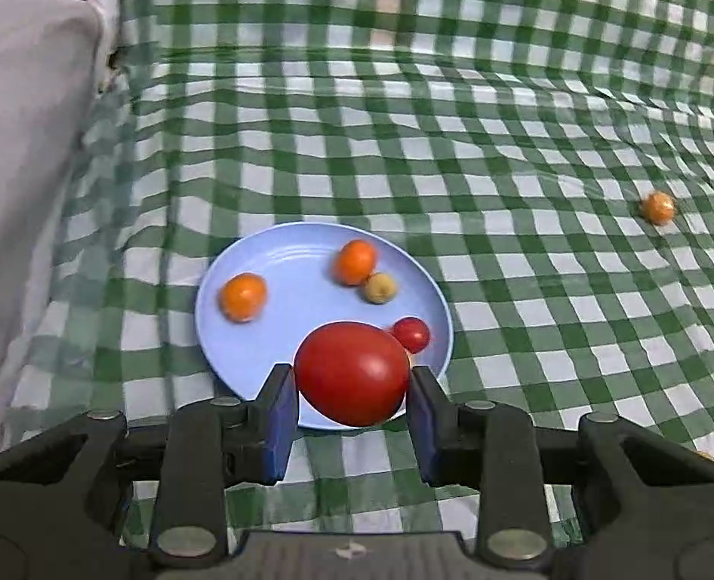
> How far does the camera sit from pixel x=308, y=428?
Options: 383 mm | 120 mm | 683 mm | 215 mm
383 mm
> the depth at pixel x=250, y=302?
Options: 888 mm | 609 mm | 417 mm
417 mm
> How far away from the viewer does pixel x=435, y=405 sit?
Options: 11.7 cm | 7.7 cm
11.7 cm
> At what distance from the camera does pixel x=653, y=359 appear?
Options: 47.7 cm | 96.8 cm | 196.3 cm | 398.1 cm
47.7 cm
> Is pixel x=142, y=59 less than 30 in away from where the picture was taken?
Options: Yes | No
Yes
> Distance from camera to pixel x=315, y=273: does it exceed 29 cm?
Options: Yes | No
Yes
